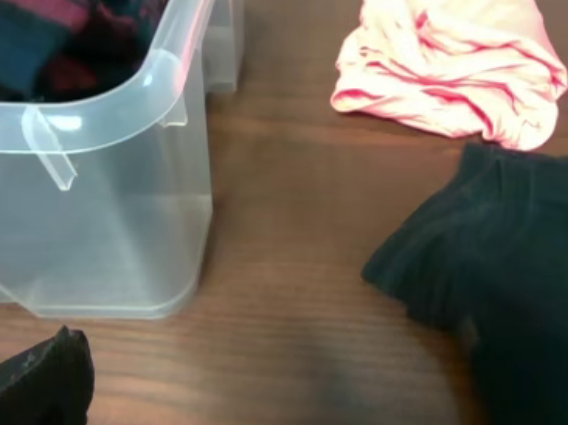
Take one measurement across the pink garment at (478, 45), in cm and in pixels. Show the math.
Physical size ≈ 14.6 cm
Endpoints: (360, 18), (564, 65)
Size in the image = √((564 - 360)² + (65 - 18)²) = 209 px
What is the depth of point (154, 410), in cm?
20.8
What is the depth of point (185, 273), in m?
0.229
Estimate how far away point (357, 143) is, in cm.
31.7
